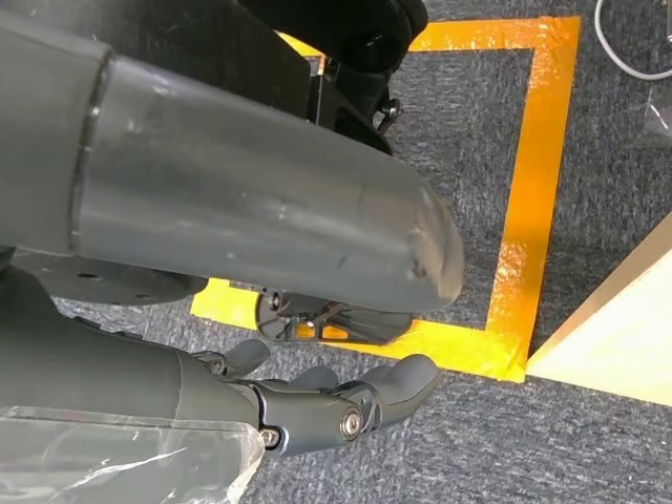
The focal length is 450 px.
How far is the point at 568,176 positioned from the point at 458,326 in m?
0.310

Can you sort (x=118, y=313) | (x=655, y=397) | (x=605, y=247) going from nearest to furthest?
(x=655, y=397) → (x=605, y=247) → (x=118, y=313)

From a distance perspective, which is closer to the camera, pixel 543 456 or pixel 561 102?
pixel 543 456

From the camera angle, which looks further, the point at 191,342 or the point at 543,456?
the point at 191,342

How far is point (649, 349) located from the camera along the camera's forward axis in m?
0.308

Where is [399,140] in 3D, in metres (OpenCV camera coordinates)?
(0.122, -0.216, 0.882)

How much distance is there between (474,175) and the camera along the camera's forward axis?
811mm

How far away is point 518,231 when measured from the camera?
0.754m

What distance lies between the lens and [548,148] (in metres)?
0.789

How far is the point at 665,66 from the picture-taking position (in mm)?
785

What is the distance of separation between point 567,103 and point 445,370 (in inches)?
20.16

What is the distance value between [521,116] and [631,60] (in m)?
0.203

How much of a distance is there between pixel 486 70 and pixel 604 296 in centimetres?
75.1

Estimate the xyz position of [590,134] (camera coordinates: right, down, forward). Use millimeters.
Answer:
(428, -197, 778)

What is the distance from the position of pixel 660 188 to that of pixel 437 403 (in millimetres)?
481

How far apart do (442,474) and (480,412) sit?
10.6 cm

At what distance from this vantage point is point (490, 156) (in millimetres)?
815

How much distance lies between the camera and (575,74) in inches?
32.39

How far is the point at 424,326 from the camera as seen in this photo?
74.2 cm

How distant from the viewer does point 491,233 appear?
30.11 inches

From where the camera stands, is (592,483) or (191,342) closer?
(592,483)

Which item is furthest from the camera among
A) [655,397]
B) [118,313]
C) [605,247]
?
[118,313]

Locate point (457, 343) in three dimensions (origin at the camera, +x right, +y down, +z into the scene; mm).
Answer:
(190, 145, 719)
